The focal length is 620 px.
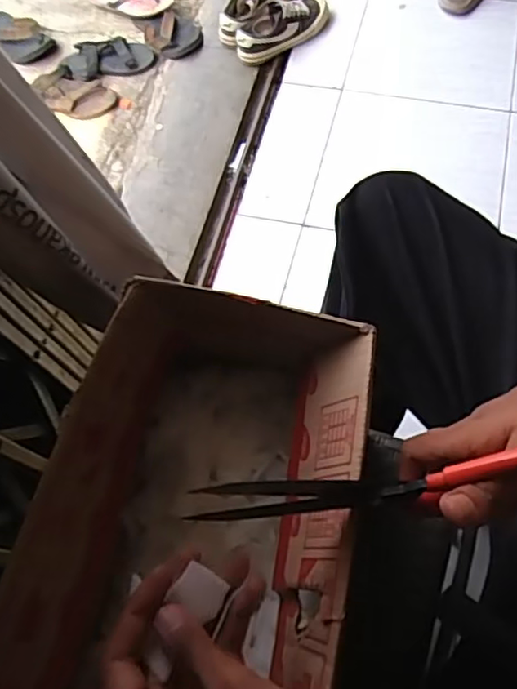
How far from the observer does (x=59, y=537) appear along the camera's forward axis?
398 mm

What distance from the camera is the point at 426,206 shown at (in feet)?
1.956

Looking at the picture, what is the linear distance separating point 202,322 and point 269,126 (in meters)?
1.036

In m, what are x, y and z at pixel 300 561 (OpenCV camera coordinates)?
(0.029, 0.121, 0.377)

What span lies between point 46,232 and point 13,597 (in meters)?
0.218

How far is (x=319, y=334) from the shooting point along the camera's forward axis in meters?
0.402

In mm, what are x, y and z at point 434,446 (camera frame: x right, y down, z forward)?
(101, 54, 347)

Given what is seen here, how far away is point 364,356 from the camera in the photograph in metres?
0.379

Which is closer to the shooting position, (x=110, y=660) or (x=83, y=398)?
(x=110, y=660)

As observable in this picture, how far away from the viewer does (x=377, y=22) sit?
142.2 centimetres

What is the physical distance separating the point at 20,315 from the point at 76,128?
2.989 ft

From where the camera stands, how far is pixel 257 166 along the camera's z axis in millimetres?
1318

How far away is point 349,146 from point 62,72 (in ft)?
2.423

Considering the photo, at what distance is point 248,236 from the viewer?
4.146 ft

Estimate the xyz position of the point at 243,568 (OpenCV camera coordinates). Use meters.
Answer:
(-0.004, 0.114, 0.348)

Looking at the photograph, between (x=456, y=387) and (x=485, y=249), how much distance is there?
0.142m

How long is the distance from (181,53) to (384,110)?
53.5 cm

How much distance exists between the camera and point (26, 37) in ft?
5.100

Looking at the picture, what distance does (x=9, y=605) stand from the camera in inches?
14.75
